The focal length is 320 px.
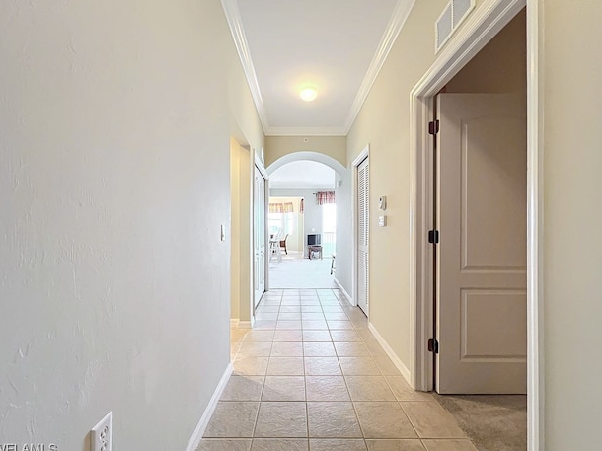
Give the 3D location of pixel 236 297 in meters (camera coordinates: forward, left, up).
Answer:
(3.56, 0.73, -0.81)

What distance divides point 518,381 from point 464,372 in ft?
1.18

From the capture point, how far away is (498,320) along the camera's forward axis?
211 cm

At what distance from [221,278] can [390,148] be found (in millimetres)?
1761

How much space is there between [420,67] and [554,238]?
1.51 meters

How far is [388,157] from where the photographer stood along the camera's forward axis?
9.21 ft

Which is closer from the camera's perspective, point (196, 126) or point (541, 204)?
point (541, 204)

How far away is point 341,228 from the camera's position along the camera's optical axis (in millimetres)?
5760

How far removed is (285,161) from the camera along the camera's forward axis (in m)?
5.33

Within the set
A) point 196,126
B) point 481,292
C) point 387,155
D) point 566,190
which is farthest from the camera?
point 387,155

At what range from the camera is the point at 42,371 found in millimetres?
668

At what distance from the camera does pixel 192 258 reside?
5.22ft

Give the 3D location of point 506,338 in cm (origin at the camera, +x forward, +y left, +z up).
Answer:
(211, -135, -75)

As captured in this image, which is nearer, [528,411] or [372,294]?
[528,411]

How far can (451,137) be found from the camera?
2.09m

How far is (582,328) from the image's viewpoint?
92cm

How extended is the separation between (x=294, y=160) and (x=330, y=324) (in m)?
2.90

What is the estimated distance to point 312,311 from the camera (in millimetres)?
4243

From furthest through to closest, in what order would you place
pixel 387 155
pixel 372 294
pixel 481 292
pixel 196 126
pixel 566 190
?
pixel 372 294 > pixel 387 155 > pixel 481 292 > pixel 196 126 > pixel 566 190

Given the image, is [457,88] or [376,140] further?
[376,140]

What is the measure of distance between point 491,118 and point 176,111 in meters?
1.94

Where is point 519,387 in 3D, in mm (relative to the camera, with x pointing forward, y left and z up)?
(2123, -1448, -1073)

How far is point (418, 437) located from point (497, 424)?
495 millimetres
